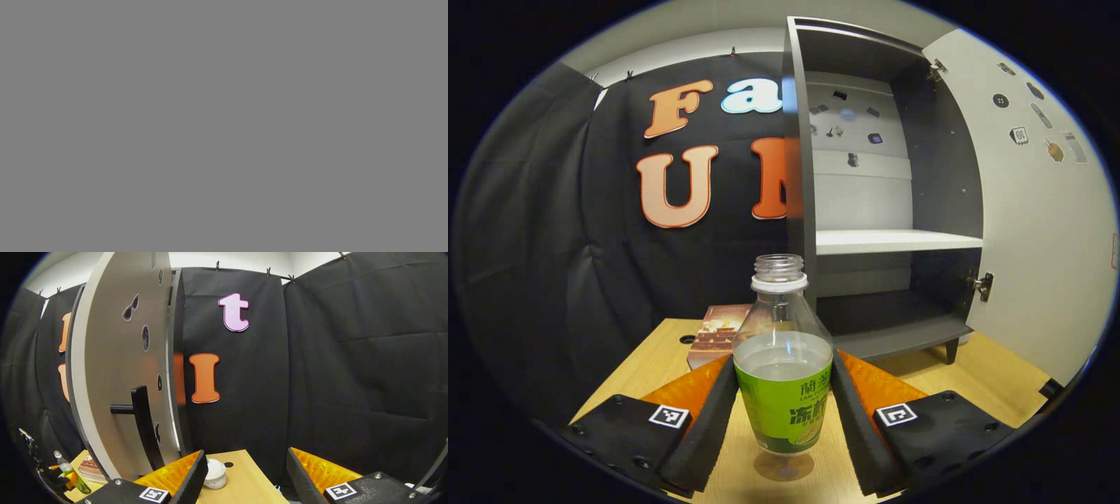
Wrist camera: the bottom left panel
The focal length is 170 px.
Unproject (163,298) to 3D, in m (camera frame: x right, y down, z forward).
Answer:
(-0.071, -0.101, 0.161)

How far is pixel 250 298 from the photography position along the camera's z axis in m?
0.44

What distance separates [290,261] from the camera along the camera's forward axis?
2.149ft

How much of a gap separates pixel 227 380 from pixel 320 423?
28.1 cm

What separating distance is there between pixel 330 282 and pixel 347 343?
0.624 ft

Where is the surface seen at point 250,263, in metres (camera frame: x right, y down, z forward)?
(0.100, -0.592, 0.595)

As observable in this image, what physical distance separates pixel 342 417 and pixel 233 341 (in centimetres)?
35.2

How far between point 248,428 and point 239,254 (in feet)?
2.69

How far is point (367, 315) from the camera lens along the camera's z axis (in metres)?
0.22

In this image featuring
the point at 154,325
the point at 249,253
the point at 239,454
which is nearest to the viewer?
the point at 154,325

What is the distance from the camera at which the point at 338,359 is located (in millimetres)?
317

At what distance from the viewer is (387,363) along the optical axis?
19.3 centimetres

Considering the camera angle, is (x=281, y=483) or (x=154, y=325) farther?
(x=281, y=483)

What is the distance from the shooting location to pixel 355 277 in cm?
21.8

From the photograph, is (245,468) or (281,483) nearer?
(245,468)

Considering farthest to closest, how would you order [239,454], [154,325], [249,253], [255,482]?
[249,253]
[239,454]
[255,482]
[154,325]

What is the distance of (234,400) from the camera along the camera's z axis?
44.9 cm

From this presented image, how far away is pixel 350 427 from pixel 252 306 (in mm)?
448

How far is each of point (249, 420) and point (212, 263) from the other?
0.68 metres

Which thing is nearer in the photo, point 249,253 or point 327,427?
point 327,427

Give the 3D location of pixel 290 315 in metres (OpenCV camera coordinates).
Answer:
(0.204, -0.225, 0.466)

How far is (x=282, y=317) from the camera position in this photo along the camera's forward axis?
464 millimetres

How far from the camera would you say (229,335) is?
1.429ft
